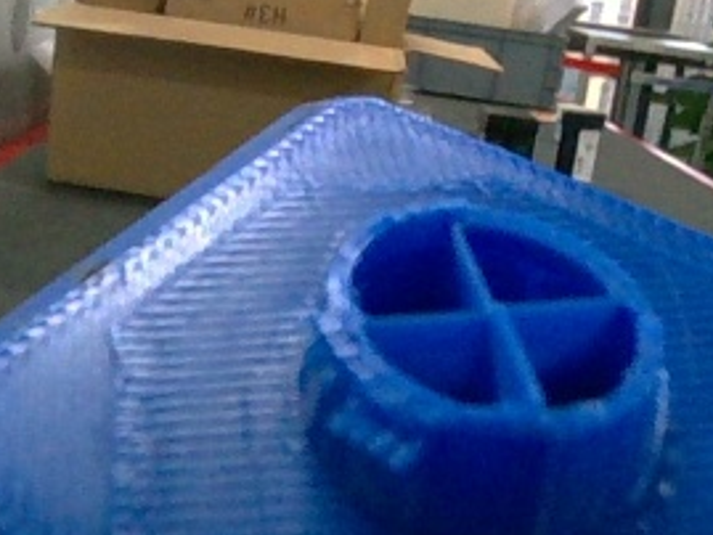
- depth from camera for the point at 369,366
- The picture puts the point at 369,366 at a depth of 7.1 centimetres.
- What's the range from the camera to the point at 417,491?
- The depth of the point at 417,491 is 6.8 centimetres.
- What's the depth to the point at 120,446?
- In this image, the depth of the point at 120,446 is roughly 7.2 centimetres.
- How far do you reckon the point at 303,393 is from the point at 417,491?
- The point at 303,393 and the point at 417,491 sit about 1.2 centimetres from each other.
- Would the point at 303,393 be farther from the viewpoint than the point at 189,197? Answer yes or no.
- No.
- what is distance of the point at 311,353 to the camera
- The depth at the point at 311,353 is 7.6 centimetres.
- how far apart the point at 189,197 and the point at 120,446
- Straight-line distance, the point at 189,197 to the point at 120,446: 4.0 centimetres.
